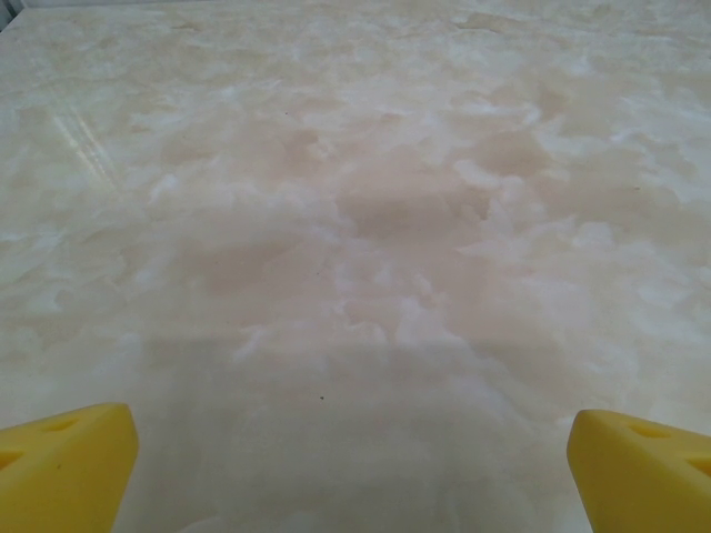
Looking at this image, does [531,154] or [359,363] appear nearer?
[359,363]

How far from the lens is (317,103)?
0.259 meters

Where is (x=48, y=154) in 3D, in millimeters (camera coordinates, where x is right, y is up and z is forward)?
(-168, 65, 242)

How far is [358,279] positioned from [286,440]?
70 millimetres

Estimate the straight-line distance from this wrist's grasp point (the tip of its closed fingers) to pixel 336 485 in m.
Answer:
0.054

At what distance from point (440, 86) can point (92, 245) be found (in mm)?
211

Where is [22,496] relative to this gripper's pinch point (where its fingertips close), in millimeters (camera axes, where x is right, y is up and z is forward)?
(-49, 1, -30)

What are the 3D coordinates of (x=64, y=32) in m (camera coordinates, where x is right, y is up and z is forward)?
(-0.216, 0.182, 0.330)

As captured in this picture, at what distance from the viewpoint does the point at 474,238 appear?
0.193m

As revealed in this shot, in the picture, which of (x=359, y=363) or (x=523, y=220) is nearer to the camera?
(x=359, y=363)

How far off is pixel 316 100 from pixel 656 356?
213 millimetres

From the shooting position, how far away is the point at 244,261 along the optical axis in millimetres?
191

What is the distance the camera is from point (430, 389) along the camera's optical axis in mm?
154

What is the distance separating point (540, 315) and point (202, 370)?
0.130 metres

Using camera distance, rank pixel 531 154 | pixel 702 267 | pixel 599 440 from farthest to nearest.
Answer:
pixel 531 154
pixel 702 267
pixel 599 440

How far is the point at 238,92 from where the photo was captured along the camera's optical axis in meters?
0.270

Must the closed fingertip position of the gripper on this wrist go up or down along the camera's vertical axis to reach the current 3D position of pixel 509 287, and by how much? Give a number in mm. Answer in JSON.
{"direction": "up", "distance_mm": 27}

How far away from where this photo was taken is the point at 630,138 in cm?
22.8

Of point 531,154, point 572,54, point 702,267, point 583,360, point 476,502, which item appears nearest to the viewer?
point 476,502

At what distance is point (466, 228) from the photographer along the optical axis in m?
0.197

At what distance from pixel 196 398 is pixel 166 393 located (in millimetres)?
12

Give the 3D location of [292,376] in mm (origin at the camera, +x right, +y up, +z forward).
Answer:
(-20, -39, 159)

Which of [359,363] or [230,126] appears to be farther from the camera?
[230,126]

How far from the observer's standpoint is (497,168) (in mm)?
219

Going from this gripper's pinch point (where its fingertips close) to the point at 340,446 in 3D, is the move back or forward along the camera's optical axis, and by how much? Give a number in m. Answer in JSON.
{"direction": "forward", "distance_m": 0.050}

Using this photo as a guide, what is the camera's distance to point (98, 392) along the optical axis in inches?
6.21

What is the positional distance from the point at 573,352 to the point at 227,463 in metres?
0.128
